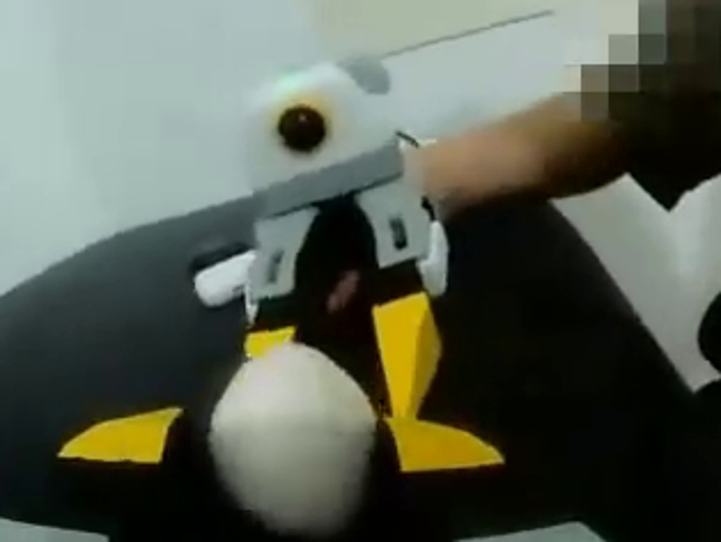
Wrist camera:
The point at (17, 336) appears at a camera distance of 38 cm.
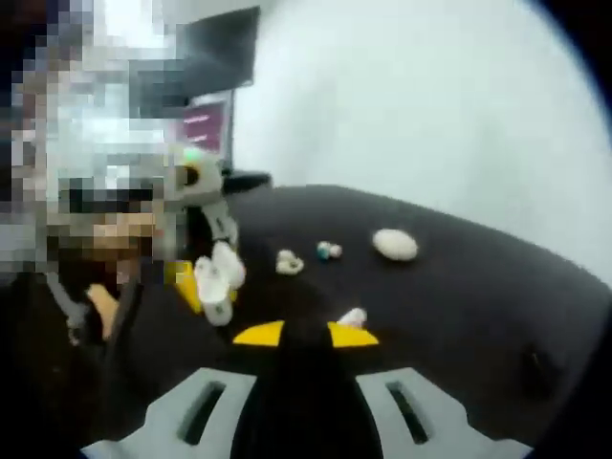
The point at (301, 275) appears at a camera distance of 21 cm.
